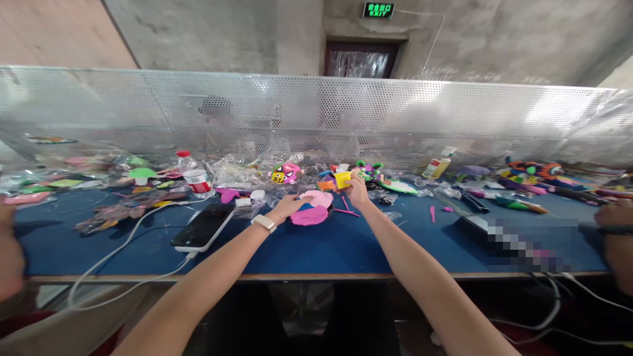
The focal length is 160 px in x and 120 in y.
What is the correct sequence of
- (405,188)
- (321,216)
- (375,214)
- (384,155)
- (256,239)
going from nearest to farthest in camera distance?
(256,239)
(375,214)
(321,216)
(405,188)
(384,155)

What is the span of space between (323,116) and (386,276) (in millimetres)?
1232

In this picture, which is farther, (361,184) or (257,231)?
(361,184)

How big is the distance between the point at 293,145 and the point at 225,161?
0.623 metres

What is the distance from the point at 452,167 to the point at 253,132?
137.7cm

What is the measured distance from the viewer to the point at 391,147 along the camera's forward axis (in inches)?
45.82

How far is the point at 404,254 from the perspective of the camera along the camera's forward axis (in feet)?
1.062

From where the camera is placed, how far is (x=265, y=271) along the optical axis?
1.078 ft

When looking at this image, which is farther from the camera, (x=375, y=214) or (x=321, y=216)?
(x=321, y=216)

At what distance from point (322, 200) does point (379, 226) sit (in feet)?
0.580

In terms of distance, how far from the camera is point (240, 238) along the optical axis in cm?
33.8

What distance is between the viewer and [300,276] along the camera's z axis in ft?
1.061

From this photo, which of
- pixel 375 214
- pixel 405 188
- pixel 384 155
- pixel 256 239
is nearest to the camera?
pixel 256 239

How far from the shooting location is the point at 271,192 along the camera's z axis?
0.619m

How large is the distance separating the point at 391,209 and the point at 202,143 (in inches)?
49.76

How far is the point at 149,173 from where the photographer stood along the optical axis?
69.9cm

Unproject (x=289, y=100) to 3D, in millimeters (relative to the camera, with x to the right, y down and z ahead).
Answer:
(-134, -704, 1054)

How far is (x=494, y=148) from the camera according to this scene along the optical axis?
2.903 ft

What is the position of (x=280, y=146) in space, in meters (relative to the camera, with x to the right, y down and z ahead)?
(-0.220, -0.338, 1.204)

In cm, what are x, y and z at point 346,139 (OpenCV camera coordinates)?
(28.5, -40.9, 119.4)

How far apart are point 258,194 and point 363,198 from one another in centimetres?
37.0

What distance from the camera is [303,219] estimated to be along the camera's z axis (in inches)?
16.56
